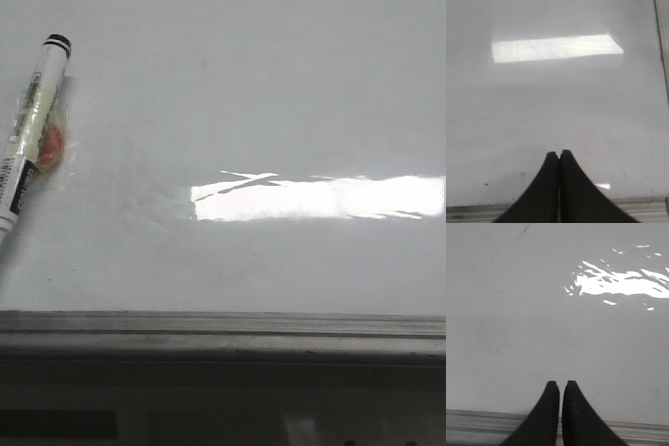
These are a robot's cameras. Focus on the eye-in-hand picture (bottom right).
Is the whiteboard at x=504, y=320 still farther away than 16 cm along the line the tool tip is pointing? no
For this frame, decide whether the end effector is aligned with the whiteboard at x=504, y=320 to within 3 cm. no
